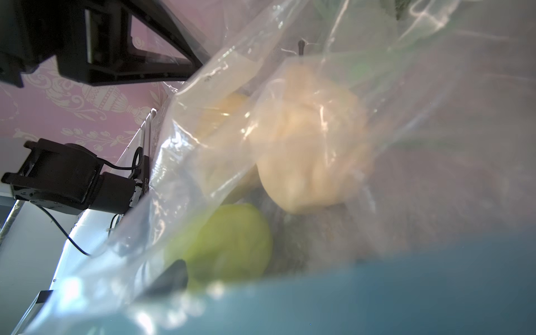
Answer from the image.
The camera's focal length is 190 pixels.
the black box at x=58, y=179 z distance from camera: 10.5 inches
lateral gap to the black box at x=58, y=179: 11.8 inches left
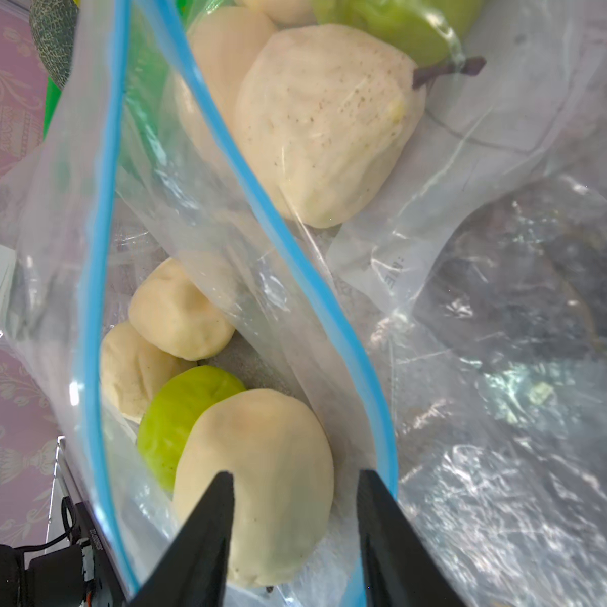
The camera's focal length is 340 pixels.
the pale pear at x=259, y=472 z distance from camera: 5.3 inches
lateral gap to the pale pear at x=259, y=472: 0.5 inches left
